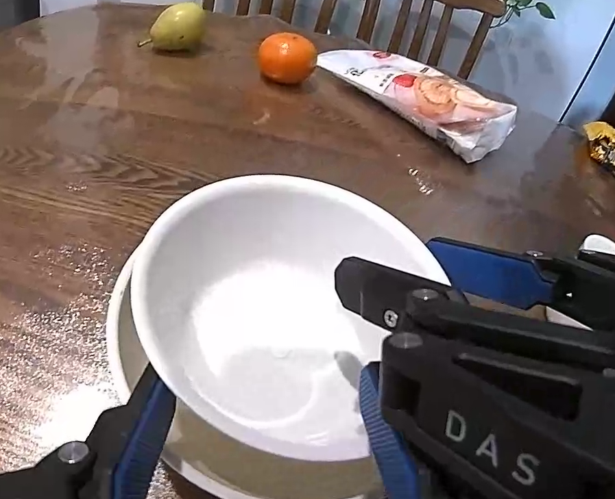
[request] Could you tell me how far apart the spot at [144, 335] and the spot at [425, 39] really are (inches)? No need to be exact. Answer in JSON.
[reply] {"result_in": 51}
[request] Of the two, the spot at [158, 30] and the spot at [140, 306], which one is farther back? Answer in JSON.
[reply] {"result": "spot at [158, 30]"}
[request] How far does the spot at [61, 295] lie from the point of view of this shot (inches)? No need to be exact. Answer in JSON.
[reply] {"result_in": 7}
